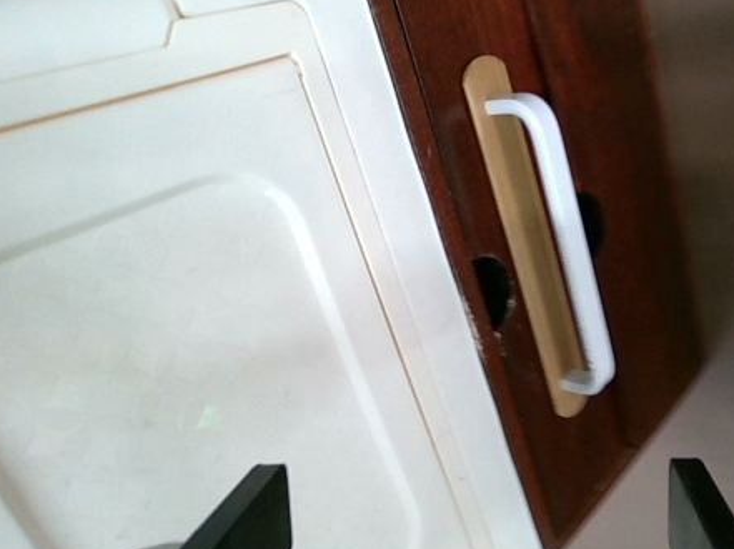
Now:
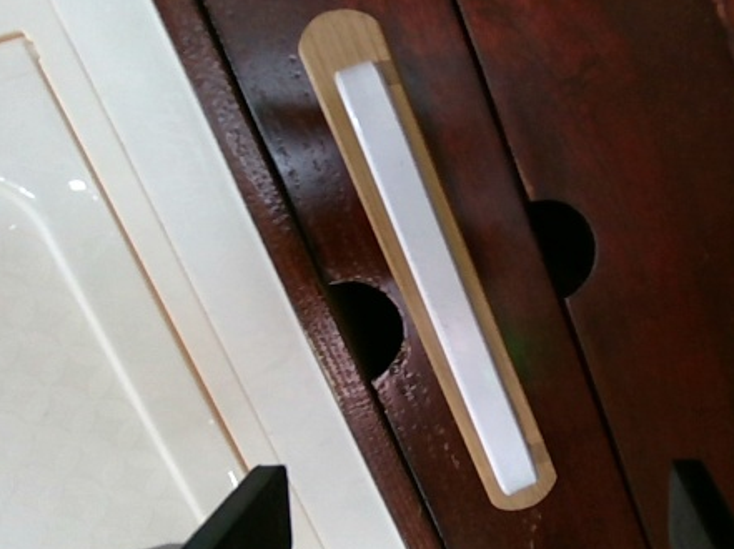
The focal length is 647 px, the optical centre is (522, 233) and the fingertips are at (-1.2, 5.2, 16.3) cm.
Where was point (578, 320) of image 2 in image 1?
[599, 274]
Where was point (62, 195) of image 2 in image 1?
[313, 194]
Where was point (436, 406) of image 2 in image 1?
[528, 346]
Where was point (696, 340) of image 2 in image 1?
[645, 283]
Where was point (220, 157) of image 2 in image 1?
[415, 161]
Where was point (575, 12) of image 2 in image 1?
[593, 69]
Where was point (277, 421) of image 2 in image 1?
[442, 372]
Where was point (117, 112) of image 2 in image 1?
[352, 123]
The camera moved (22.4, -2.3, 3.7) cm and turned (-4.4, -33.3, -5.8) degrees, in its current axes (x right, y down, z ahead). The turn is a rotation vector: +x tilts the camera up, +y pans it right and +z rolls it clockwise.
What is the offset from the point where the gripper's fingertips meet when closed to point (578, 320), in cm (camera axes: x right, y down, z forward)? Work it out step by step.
In image 1: (599, 274)
Lens distortion: small
Without the rotation = (599, 274) rotated by (4.4, 33.3, 5.8) degrees = (1061, 261)
Disparity in x = 1061 - 578 = 483 px
Pixels from centre = 1061 - 522 = 539 px
Depth = (focal length · move right - pixels from centre · move ahead) / disparity = (647 · 22.4 - 539 · 3.7) / 483 = (14492.8 - 1994.3) / 483 = 12498.5 / 483 = 25.9 cm
Right of the camera = (x - centre x) · depth / focal length = (578 - 522) · 25.9 / 647 = 2.2 cm
Down from the camera = (y - centre y) · depth / focal length = (320 - 233) · 25.9 / 647 = 3.5 cm
From the fingertips = (right, down, depth) - fingertips = (2.2, 3.5, 25.9) - (-1.2, 5.2, 16.3) = (3.4, -1.7, 9.6) cm
Would closing now pinch that exact spot? no
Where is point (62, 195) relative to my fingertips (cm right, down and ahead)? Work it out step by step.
In image 1: (313, 194)
Lens distortion: small
Without the rotation = (313, 194) rotated by (4.4, 33.3, 5.8) degrees = (707, 142)
Disparity in x = 707 - 62 = 645 px
Pixels from centre = 707 - 522 = 185 px
Depth = (focal length · move right - pixels from centre · move ahead) / disparity = (647 · 22.4 - 185 · 3.7) / 645 = (14492.8 - 684.5) / 645 = 13808.3 / 645 = 21.4 cm
Right of the camera ≈ -15.4 cm
Down from the camera ≈ -1.3 cm
From the fingertips = (right, down, depth) - fingertips = (-15.4, -1.3, 21.4) - (-1.2, 5.2, 16.3) = (-14.2, -6.5, 5.1) cm
Would closing now pinch that exact spot? no
